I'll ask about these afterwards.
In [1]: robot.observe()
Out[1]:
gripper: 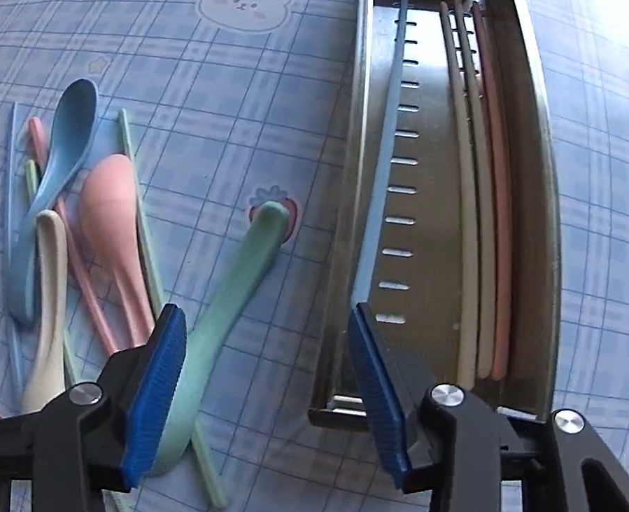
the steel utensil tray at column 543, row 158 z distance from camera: 170 mm
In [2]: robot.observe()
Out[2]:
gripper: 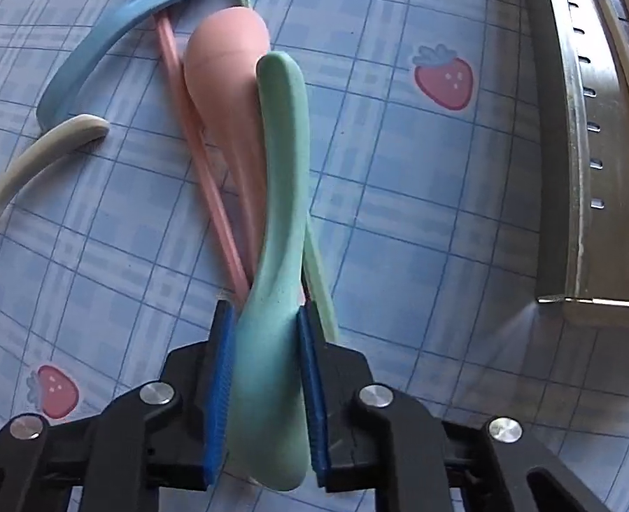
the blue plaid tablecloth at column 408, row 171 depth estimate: 152 mm
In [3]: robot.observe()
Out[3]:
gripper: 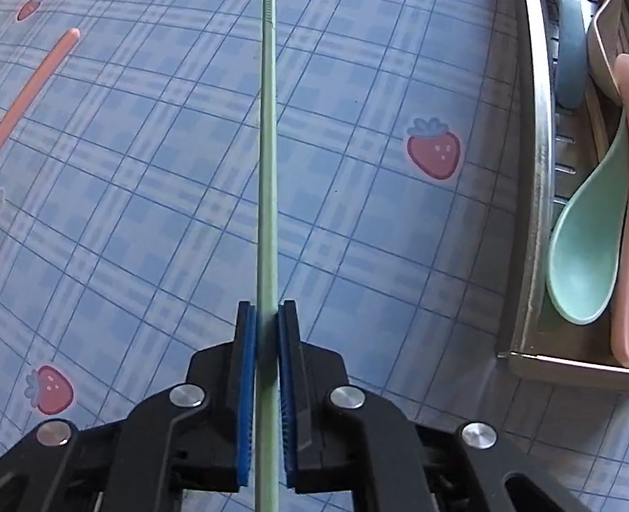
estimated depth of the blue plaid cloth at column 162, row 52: 212 mm
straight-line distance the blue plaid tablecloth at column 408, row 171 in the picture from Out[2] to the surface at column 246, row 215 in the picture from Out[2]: 60 mm
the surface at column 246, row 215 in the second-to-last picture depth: 147 mm
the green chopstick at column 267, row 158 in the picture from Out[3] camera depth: 136 mm
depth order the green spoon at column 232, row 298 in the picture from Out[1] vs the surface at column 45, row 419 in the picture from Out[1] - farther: The green spoon at column 232, row 298 in the picture from Out[1]
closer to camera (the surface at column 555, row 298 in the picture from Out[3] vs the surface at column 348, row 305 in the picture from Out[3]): The surface at column 555, row 298 in the picture from Out[3]
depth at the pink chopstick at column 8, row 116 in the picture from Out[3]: 150 mm
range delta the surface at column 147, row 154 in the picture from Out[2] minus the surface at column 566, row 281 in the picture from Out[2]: 62 mm
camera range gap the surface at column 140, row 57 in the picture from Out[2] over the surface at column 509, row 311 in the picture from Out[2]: 30 mm
